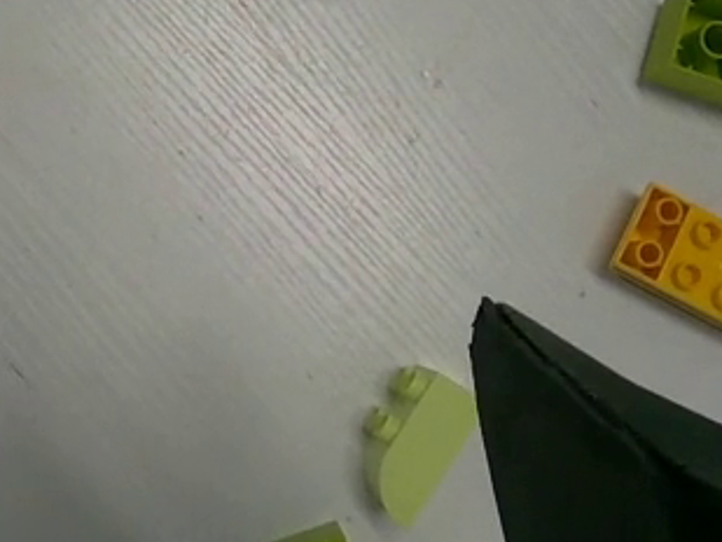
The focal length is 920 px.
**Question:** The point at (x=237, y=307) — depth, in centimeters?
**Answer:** 31.5

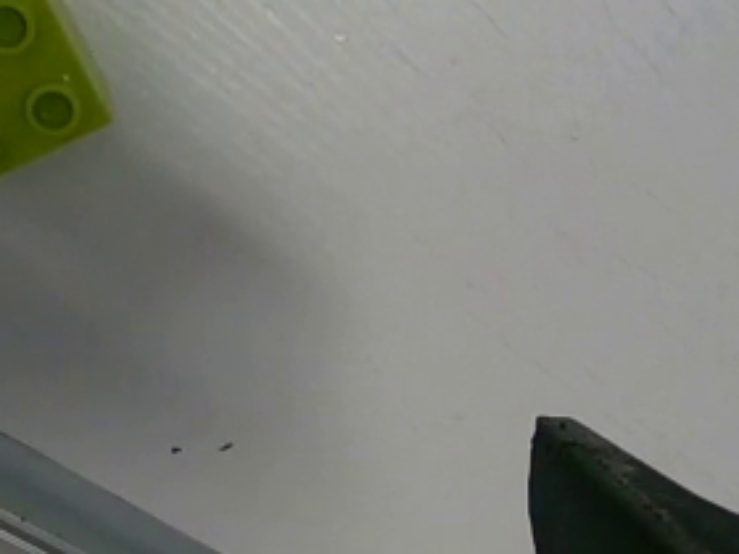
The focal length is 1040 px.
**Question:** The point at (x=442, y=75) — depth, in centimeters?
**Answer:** 21.5

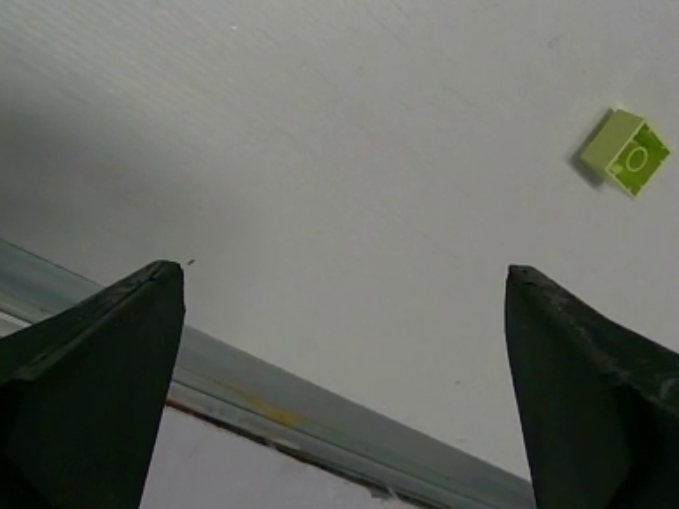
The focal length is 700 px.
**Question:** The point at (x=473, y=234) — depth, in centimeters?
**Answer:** 34.8

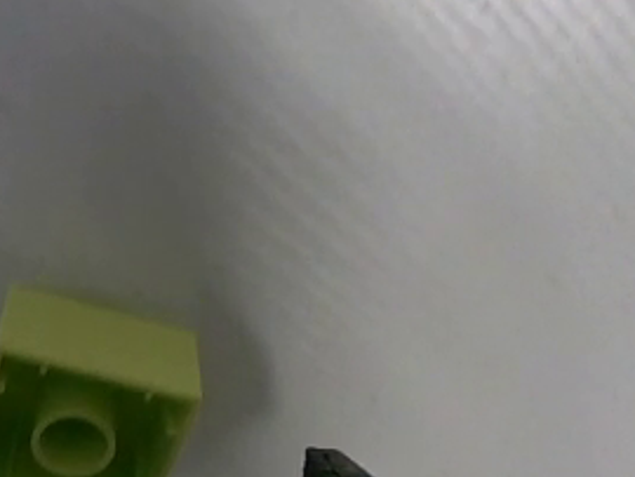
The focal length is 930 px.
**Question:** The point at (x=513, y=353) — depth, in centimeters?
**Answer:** 16.9

